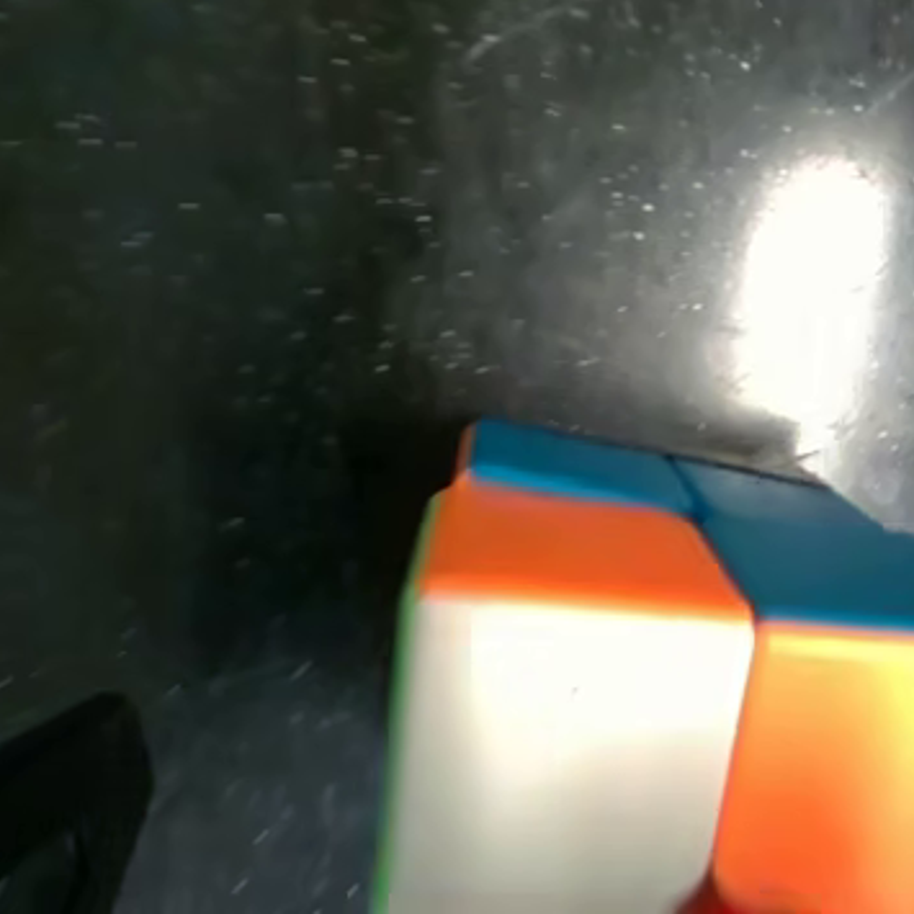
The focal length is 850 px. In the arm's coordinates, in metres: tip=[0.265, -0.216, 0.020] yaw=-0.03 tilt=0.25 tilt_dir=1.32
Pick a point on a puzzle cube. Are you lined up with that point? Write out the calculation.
Puzzle cube: pixel (735, 683)
Spot straight below the gripper: (551, 717)
Gap right in the image ≈ 0.013 m
Gap up in the image ≈ 0.019 m
Image right, in the arm's axes = (cos(yaw), sin(yaw)) = (cos(-0.03), sin(-0.03)) = (1.000, -0.030)
Image up, in the arm's axes = (-sin(yaw), cos(yaw)) = (0.030, 1.000)
Move = gap right · image right + gap up · image up = 0.013 · (1.000, -0.030) + 0.019 · (0.030, 1.000) = (0.014, 0.019) m
Target = tip + move = (0.265, -0.216) + (0.014, 0.019) = (0.279, -0.197) m
Length of the move = √(0.014² + 0.019²) = 0.024 m
Lined up (within 0.02 m)? 0.024 ≥ 0.02, so no
